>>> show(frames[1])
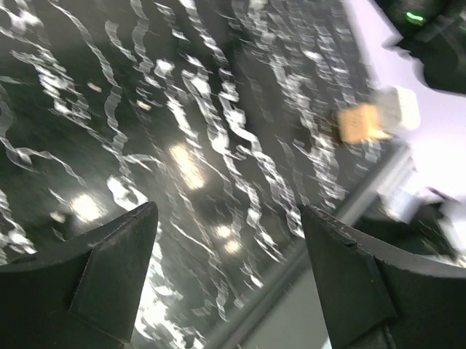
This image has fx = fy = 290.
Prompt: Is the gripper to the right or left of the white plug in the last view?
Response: left

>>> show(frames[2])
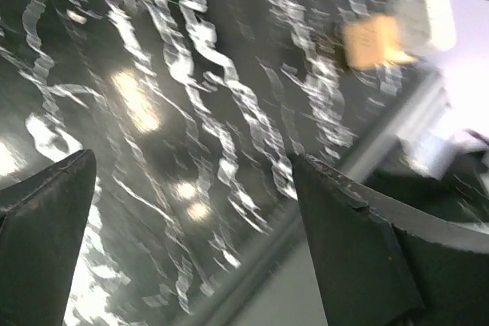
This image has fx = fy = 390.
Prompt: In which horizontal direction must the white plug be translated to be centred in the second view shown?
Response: left

